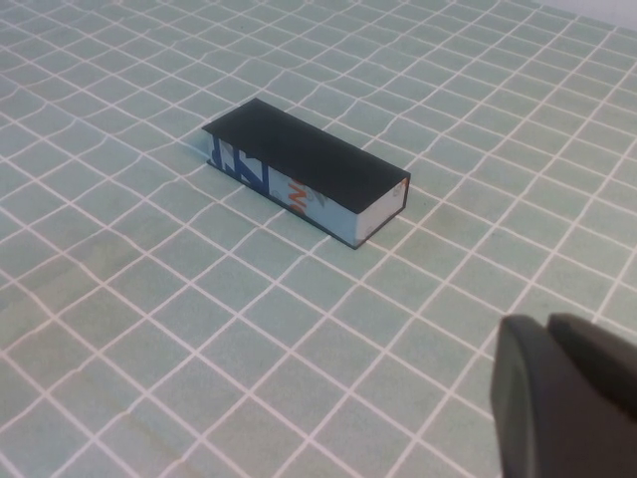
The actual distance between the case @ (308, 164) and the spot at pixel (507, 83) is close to 340 mm.
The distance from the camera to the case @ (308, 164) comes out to 509 mm.
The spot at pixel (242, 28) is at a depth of 813 mm.
